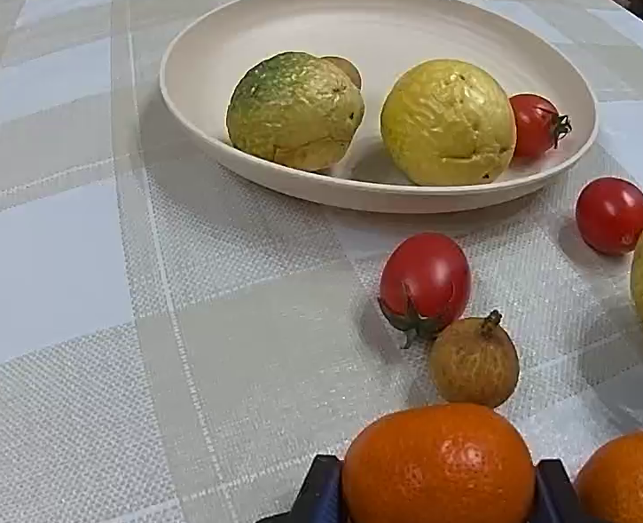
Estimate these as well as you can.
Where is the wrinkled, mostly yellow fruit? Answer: It is on the cream plate, next to a small red tomato.
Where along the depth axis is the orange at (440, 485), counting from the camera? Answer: ~93 millimeters
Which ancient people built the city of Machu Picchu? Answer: The Inca built Machu Picchu.
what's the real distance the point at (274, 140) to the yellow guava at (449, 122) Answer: ~58 millimeters
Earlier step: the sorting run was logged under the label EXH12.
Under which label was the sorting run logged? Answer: The sorting run was logged under the label EXH12.
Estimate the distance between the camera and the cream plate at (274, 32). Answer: ~281 millimeters
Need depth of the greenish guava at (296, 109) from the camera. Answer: ~173 millimeters
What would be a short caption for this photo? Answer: Assorted fruit and tomatoes on a checked tablecloth
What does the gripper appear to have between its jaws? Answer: An orange citrus fruit
